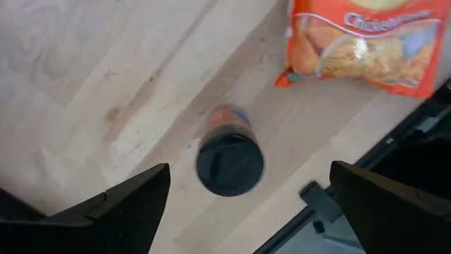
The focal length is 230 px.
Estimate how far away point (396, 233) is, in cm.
7.0
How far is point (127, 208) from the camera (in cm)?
7.1
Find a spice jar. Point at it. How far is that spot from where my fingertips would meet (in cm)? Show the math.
Where the fingertips would meet: pixel (248, 169), depth ≈ 11.0 cm
Spice jar: pixel (229, 150), depth ≈ 14.1 cm
Ahead = object depth - fingertip depth = 14.1 - 11.0 = 3.1 cm
Right of the fingertips ≈ -0.9 cm
Down from the fingertips ≈ -0.6 cm
Straight-line distance = sqrt(ahead^2 + right^2 + down^2) = sqrt(3.1^2 + (-0.9)^2 + (-0.6)^2) = 3.3 cm
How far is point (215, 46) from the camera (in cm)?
22.3
